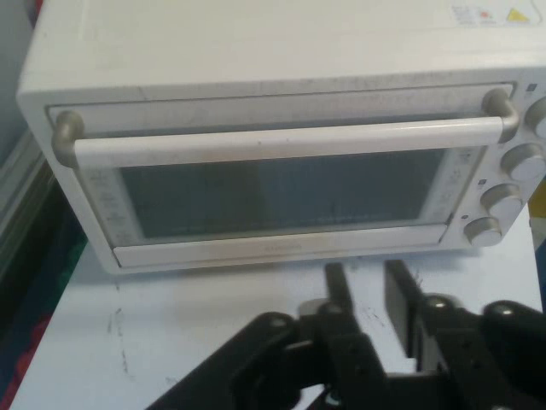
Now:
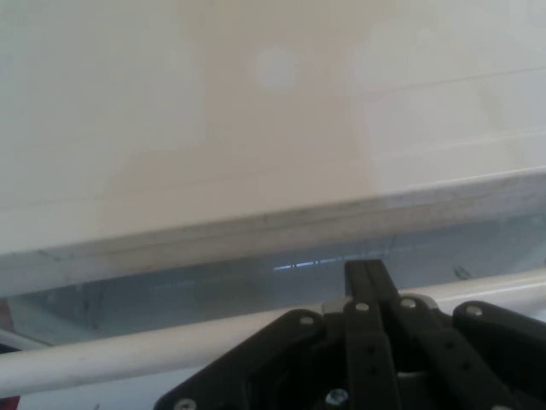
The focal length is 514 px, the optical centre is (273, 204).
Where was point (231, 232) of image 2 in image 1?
[241, 96]
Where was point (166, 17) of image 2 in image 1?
out of view
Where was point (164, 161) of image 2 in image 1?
[207, 58]
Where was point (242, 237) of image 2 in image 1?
[246, 102]
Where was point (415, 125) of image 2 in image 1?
[347, 51]
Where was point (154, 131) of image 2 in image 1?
[203, 45]
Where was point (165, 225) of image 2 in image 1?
[206, 83]
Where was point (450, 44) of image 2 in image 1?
[370, 20]
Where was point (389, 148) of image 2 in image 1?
[331, 60]
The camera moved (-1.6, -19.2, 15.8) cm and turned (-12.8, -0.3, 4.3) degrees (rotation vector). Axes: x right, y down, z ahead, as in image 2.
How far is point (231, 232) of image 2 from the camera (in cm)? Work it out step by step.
Same point in image 1: (241, 96)
Lens distortion: small
Corrected for the turn = (241, 96) rotated by (12.8, 0.3, -4.3) degrees = (228, -29)
Shift in y = -29 - 232 = -261 px
Pixels from centre = -29 - 204 = -233 px
Depth = (focal length * move down - pixels from centre * move ahead) / shift = (514 * (-19.2) - (-233) * 15.8) / (-261) = (-9868.8 - (-3681.4)) / (-261) = -6187.4 / (-261) = 23.7 cm
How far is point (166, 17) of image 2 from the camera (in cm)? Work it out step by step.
Same point in image 1: out of view, so can't triangulate
Depth ~ 27.3 cm
